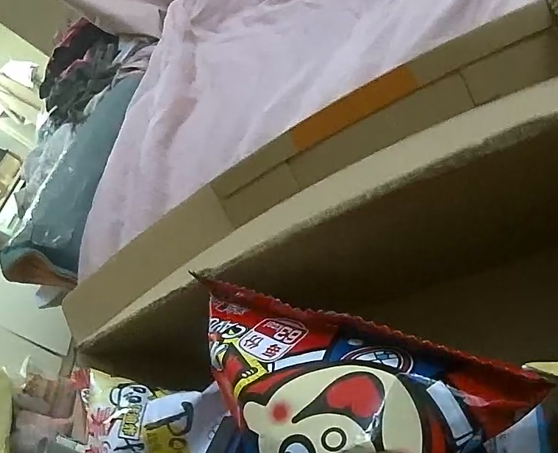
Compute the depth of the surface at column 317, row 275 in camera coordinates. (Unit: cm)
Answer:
Around 17 centimetres.
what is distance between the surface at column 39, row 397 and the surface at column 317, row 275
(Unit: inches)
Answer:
I get 91 inches.
